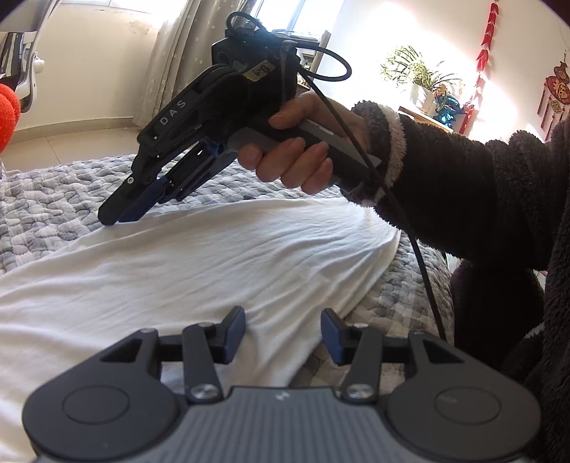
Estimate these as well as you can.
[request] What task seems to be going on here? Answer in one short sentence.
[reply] Someone is using hand-held grippers to fold or straighten a white garment on a bed.
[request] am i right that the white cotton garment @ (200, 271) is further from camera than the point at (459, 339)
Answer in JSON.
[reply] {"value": false}
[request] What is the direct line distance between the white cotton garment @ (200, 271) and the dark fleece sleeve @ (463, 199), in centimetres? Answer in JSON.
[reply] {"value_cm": 25.6}
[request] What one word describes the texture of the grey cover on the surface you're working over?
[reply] Quilted
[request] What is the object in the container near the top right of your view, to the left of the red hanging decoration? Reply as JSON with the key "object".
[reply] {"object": "potted plant"}
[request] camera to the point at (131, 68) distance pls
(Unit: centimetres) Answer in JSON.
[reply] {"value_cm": 154.7}
